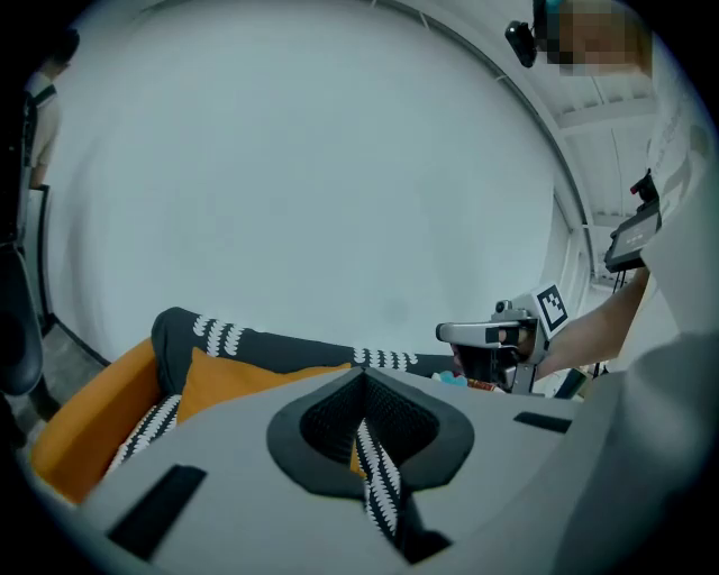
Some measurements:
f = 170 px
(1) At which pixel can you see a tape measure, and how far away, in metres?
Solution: I don't see a tape measure.
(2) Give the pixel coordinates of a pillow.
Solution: column 243, row 377
